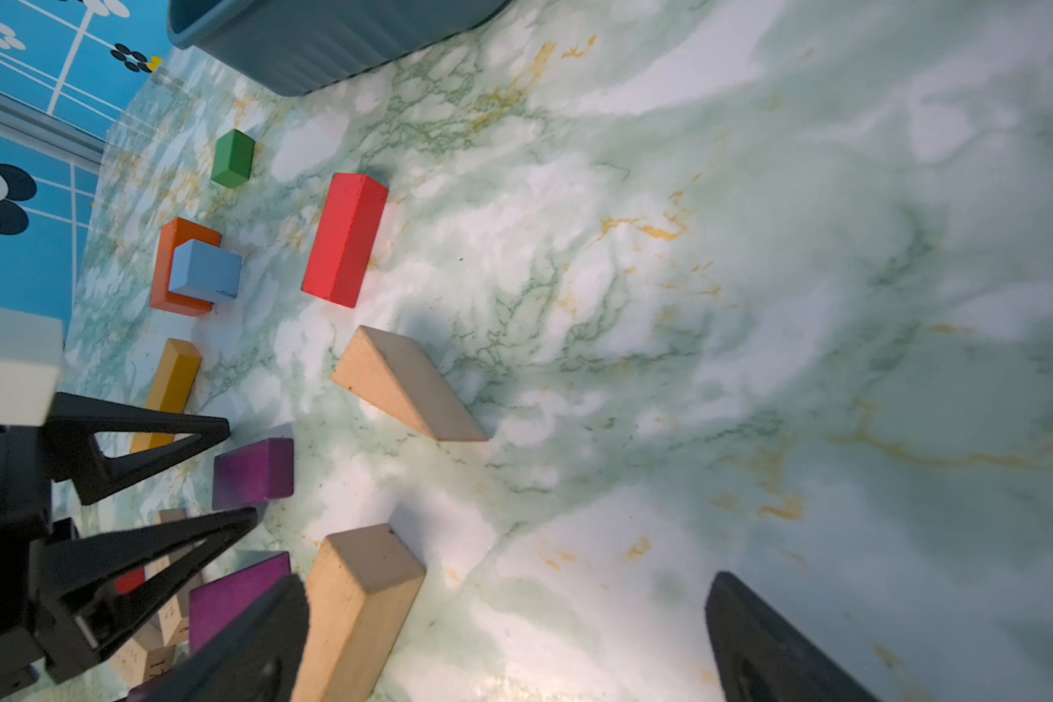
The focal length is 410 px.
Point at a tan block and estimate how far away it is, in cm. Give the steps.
Location: (388, 373)
Endpoints: (348, 346), (476, 421)
Size in pixels = √((476 - 348)² + (421 - 346)²) = 148 px
True size ≈ 5.5 cm
Depth = focal length · true size / size in pixels = 410 · 5.5 / 148 = 15.2 cm
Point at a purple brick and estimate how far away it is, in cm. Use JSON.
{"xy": [265, 460], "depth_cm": 20.9}
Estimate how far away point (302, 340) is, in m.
0.228
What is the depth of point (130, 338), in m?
0.399
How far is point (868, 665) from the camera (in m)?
0.091
